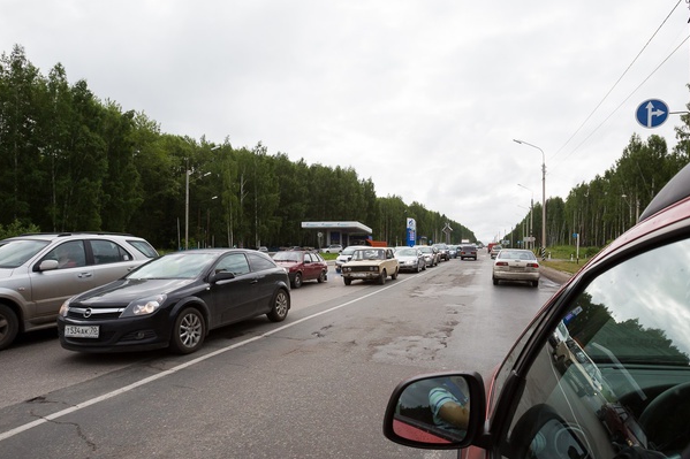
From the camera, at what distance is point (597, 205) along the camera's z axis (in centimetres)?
6714

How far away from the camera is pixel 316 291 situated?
49.3 feet

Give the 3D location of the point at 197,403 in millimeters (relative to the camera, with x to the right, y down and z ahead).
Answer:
(-1469, 1750, 4241)

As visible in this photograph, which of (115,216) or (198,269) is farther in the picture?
(115,216)

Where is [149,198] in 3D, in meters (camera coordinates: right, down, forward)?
(-25.93, -3.99, 58.28)

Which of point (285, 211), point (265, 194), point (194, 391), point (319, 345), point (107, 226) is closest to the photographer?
point (194, 391)

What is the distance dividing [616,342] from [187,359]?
5.67m

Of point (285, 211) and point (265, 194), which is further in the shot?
point (285, 211)

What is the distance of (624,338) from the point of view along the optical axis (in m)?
1.31

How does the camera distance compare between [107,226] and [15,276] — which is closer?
[15,276]

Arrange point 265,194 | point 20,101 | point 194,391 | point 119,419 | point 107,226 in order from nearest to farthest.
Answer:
point 119,419 < point 194,391 < point 20,101 < point 107,226 < point 265,194

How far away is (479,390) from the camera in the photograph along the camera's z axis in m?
1.38

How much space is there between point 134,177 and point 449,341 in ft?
150

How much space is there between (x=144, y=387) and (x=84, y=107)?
4186cm

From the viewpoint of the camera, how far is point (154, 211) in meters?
60.2

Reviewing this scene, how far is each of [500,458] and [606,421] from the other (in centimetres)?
39

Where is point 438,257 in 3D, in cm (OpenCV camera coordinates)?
(872, 262, 3874)

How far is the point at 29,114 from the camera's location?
1420 inches

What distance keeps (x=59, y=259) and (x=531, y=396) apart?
8.36 m

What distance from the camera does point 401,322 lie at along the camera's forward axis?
8609 mm

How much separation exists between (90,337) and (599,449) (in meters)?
6.08

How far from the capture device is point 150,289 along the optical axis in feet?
20.3

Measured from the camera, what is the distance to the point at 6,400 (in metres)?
4.44
